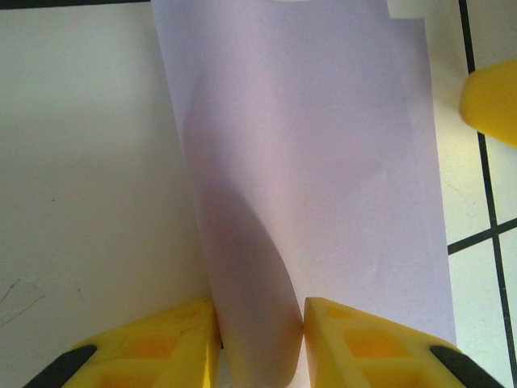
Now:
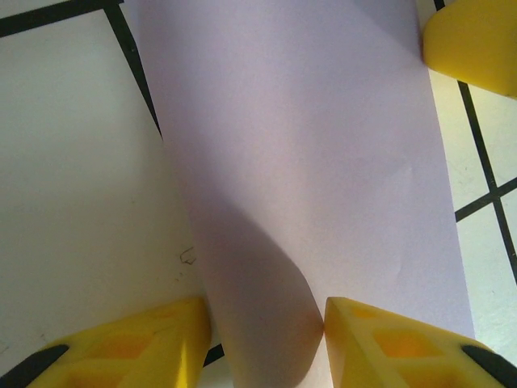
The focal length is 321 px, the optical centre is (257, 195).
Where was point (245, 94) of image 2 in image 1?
[303, 101]
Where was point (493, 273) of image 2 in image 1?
[485, 303]
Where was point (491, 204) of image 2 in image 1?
[491, 239]
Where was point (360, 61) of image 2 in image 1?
[401, 93]
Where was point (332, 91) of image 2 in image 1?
[375, 113]
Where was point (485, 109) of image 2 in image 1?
[495, 154]
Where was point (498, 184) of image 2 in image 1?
[498, 223]
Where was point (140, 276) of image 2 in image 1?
[183, 248]
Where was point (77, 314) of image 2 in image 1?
[118, 275]
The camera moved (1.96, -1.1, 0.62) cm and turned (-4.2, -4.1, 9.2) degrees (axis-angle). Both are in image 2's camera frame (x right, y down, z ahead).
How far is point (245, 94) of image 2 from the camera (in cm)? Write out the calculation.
Match in image 1: (303, 101)
Lens distortion: small
Corrected for the turn = (303, 101) rotated by (4.2, 4.1, -9.2) degrees = (310, 65)
Shift in x = 310 − 245 = 65 px
Pixels from centre = 310 − 257 = 53 px
Depth = (focal length × move right − pixels from centre × move ahead) / shift = (321 × 1.96 − 53 × 0.62) / 65 = (629.16 − 32.86) / 65 = 596.3 / 65 = 9.2 cm
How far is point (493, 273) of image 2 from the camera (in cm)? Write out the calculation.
Match in image 1: (485, 303)
Lens distortion: small
Corrected for the turn = (485, 303) rotated by (4.2, 4.1, -9.2) degrees = (530, 242)
Shift in x = 530 − 493 = 37 px
Pixels from centre = 530 − 257 = 273 px
Depth = (focal length × move right − pixels from centre × move ahead) / shift = (321 × 1.96 − 273 × 0.62) / 37 = (629.16 − 169.26) / 37 = 459.9 / 37 = 12.4 cm
